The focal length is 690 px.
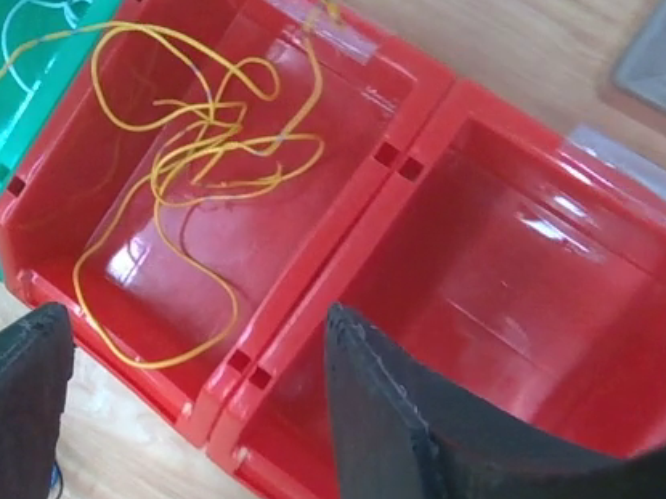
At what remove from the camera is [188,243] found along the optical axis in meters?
0.325

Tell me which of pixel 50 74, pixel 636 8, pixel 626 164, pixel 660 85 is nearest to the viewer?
pixel 626 164

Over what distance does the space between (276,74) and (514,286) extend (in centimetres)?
14.1

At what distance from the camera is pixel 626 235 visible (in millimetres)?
251

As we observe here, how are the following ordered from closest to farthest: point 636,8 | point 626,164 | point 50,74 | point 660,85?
point 626,164
point 50,74
point 660,85
point 636,8

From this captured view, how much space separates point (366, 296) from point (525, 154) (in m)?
0.104

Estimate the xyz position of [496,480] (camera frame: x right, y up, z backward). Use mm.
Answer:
(13, -18, -57)

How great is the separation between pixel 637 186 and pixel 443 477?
184 mm

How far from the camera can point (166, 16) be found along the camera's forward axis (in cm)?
26.4

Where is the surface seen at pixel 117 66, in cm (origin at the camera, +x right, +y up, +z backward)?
(-8.3, 7.1, -25.7)

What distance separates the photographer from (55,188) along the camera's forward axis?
270mm

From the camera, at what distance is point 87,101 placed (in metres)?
0.254

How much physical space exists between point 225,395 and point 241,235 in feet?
0.318

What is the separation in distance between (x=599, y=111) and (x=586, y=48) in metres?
0.027

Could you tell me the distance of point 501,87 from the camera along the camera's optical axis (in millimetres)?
313

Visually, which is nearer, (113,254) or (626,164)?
(626,164)

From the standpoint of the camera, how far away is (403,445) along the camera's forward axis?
0.082 metres

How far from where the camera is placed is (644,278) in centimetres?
30.2

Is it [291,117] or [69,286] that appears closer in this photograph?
[69,286]

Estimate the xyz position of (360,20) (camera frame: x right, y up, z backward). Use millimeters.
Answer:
(9, 79, -239)

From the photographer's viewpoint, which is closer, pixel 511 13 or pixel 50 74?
pixel 50 74

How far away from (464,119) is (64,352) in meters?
0.153

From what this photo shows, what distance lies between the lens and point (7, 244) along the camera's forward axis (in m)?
0.268
